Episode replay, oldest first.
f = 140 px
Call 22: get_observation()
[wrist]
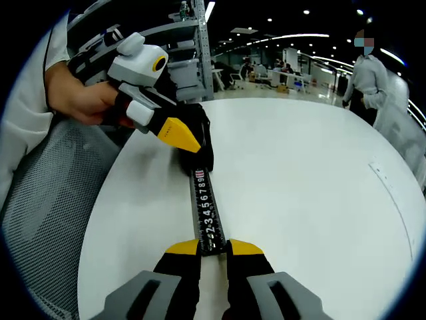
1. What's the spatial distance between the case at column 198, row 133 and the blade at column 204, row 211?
Looks like 104 mm.
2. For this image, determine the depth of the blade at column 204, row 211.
It's 143 mm away.
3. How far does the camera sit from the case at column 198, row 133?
Roughly 188 mm.
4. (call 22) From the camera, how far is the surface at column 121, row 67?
Maybe 102 mm.
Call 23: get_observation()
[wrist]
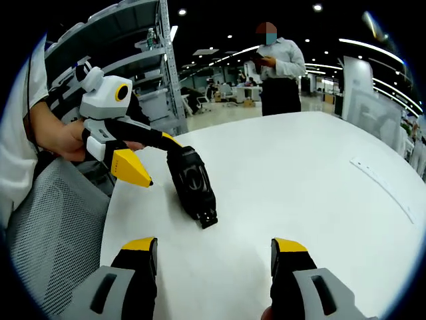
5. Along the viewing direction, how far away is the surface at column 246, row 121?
594 mm or so.
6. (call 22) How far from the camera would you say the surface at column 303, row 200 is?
Maybe 157 mm.
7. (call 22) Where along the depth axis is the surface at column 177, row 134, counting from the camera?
Around 152 mm.
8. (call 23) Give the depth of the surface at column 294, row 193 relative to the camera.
Somewhere near 214 mm.
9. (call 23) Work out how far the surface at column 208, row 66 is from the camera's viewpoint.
Somewhere near 4934 mm.
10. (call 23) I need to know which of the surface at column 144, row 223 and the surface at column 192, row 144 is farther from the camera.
The surface at column 192, row 144 is further away.
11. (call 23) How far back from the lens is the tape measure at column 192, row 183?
184 mm.
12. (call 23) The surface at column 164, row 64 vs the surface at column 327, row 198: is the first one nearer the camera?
Nope
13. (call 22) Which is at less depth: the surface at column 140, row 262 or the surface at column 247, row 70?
The surface at column 140, row 262, it seems.
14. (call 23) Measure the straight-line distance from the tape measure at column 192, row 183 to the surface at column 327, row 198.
Roughly 228 mm in a straight line.
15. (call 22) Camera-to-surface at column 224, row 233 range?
142 mm or so.
